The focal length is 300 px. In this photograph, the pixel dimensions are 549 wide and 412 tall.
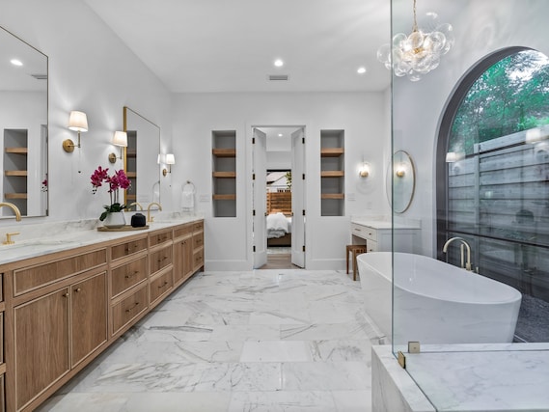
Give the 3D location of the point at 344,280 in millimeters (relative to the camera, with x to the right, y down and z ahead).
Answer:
(1006, 1061, 4236)

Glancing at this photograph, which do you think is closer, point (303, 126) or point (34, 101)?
point (34, 101)

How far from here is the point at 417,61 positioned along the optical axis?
121 centimetres

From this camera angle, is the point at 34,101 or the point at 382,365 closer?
the point at 382,365

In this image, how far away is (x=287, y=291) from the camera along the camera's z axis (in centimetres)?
372

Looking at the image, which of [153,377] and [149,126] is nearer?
[153,377]

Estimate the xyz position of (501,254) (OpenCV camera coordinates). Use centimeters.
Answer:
(86, 18, 111)

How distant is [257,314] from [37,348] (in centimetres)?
183

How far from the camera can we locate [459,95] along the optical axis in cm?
121

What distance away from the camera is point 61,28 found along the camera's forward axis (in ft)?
7.99

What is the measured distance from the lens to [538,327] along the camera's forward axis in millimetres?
1049

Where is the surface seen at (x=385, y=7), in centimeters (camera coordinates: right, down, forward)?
(102, -182, 271)

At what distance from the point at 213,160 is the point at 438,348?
4524 millimetres

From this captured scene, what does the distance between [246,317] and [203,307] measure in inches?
22.9

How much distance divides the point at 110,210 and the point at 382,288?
248cm

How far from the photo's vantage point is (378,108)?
16.0 ft

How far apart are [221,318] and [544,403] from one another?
8.05ft

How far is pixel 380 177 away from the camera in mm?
4897

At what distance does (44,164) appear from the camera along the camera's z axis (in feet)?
7.36

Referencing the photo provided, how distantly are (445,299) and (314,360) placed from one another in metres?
1.19

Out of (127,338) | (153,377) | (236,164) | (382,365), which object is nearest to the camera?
(382,365)

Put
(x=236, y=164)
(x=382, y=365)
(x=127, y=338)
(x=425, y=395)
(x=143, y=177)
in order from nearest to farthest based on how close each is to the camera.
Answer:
1. (x=425, y=395)
2. (x=382, y=365)
3. (x=127, y=338)
4. (x=143, y=177)
5. (x=236, y=164)

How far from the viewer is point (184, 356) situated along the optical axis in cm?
214
